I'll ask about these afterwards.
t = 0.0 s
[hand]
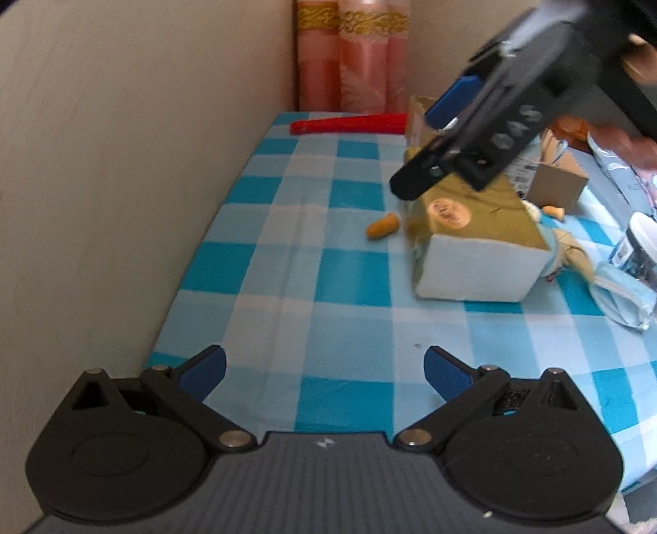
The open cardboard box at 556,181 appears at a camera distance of twenty-seven centimetres.
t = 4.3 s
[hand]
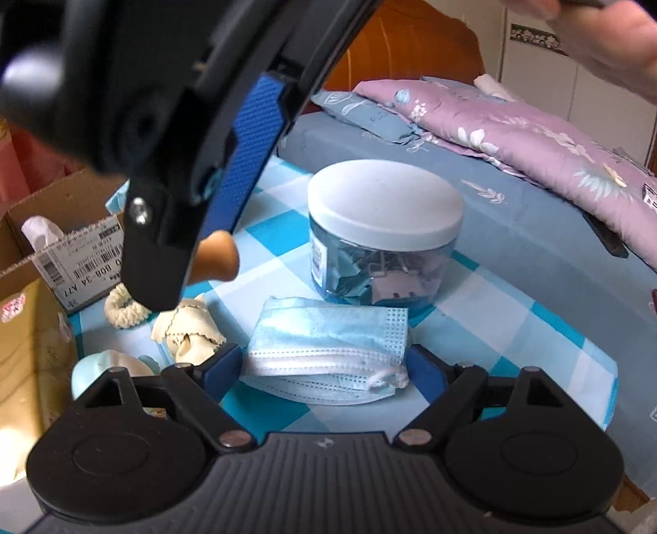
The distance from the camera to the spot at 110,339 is seventeen centimetres.
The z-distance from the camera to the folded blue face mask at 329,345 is thirteen centimetres.
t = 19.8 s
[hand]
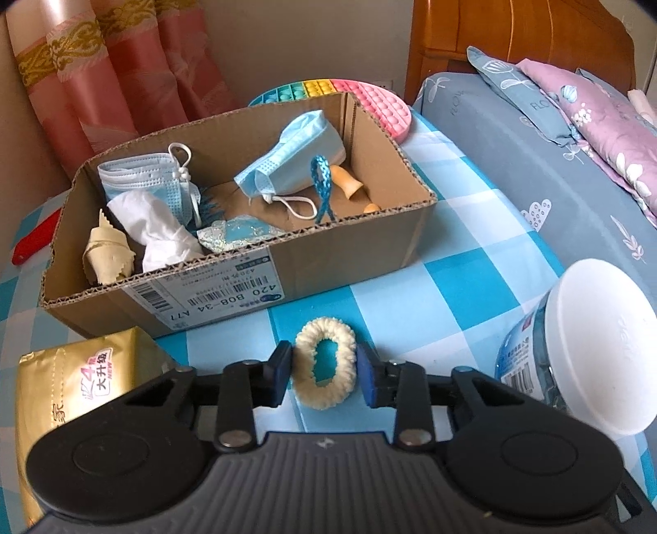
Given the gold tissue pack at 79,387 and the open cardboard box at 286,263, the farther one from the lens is the open cardboard box.
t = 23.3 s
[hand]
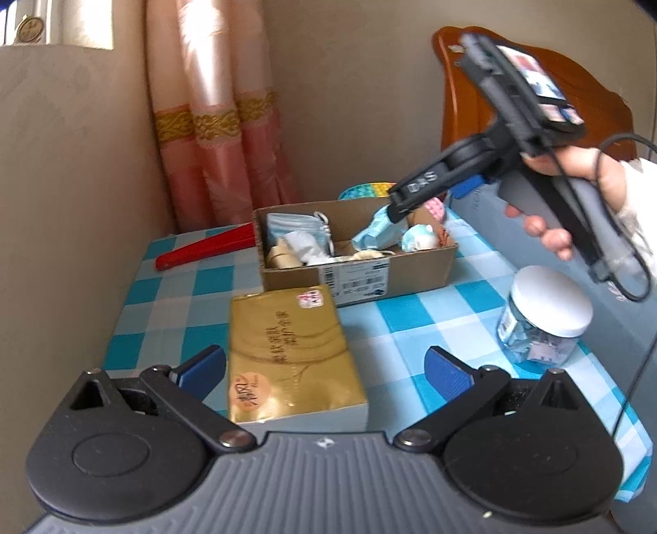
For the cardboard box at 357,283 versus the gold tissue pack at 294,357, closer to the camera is the gold tissue pack.
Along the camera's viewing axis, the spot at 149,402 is eight centimetres out.
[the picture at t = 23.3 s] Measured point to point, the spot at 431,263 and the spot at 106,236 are forty-two centimetres apart.
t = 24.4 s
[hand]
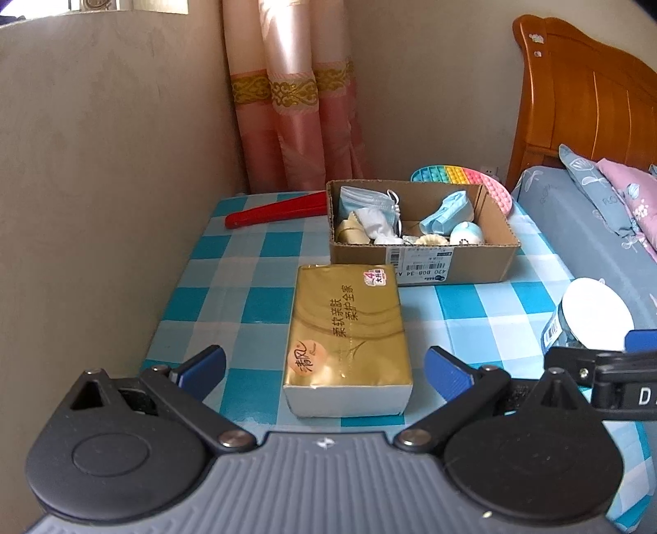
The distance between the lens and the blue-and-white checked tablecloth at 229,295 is thirty-six centimetres.
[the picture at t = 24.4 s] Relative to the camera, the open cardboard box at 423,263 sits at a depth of thirty-two centimetres.
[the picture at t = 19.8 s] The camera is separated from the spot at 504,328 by eighteen centimetres.
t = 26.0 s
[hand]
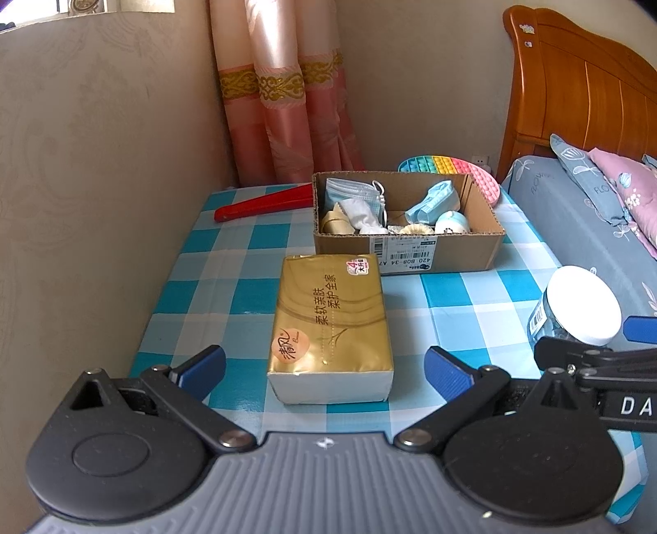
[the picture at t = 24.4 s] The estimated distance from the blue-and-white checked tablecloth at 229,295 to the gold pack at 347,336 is eighteen centimetres.
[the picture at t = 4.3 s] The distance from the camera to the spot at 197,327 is fifteen centimetres.
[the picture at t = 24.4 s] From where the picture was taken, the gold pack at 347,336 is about twenty-three centimetres away.
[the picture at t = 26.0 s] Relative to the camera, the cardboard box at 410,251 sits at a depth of thirty-three centimetres.
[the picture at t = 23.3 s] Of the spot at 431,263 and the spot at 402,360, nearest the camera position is the spot at 402,360.
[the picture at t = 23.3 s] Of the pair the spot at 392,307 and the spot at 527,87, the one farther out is the spot at 392,307.
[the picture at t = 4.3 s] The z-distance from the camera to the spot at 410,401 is fifteen centimetres.
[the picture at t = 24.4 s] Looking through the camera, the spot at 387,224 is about thirty-six centimetres away.
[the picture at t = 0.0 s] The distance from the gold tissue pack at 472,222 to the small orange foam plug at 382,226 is nine centimetres.
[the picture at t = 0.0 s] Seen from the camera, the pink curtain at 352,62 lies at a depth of forty-seven centimetres.
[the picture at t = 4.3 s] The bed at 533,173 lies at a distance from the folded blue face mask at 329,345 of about seventy-six centimetres.
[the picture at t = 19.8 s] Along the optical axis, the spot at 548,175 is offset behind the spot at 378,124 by twenty-nine centimetres.
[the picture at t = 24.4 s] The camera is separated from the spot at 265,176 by sixty-five centimetres.
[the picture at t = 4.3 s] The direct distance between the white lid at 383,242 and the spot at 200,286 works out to fourteen centimetres.
